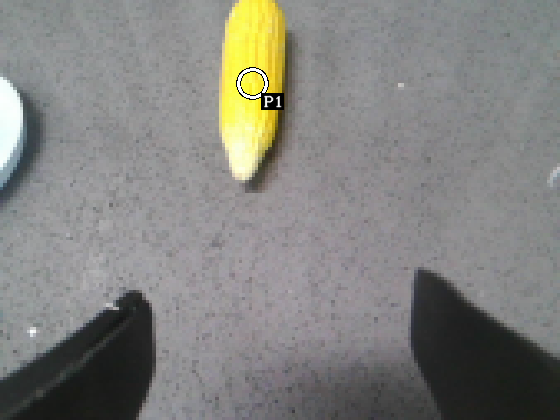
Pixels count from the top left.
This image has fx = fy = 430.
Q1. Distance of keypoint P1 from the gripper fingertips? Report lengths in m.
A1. 0.231

